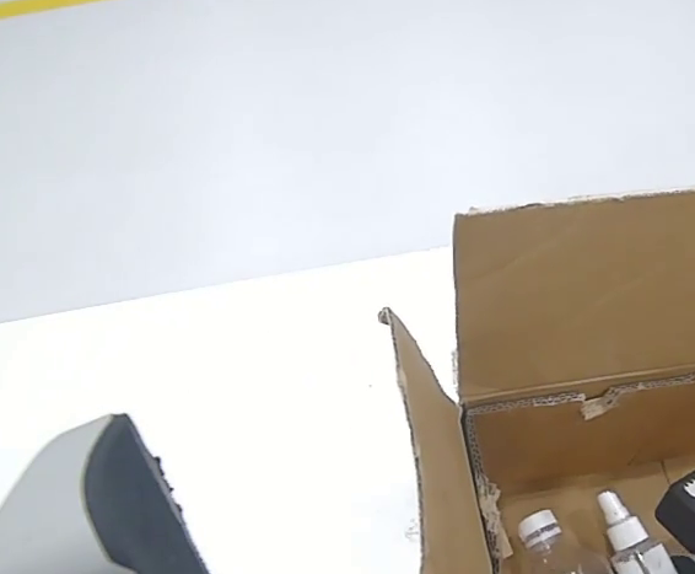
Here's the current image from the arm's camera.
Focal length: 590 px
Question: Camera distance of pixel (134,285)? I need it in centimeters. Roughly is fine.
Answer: Approx. 144 cm

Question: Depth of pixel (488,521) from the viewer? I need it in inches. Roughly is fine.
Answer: Approx. 12 in

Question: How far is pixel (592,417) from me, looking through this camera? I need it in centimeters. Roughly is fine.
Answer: Approx. 35 cm

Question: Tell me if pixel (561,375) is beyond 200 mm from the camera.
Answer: Yes

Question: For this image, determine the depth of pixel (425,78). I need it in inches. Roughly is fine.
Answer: Approx. 71 in

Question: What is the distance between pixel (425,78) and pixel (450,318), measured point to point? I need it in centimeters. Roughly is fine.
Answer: Approx. 139 cm

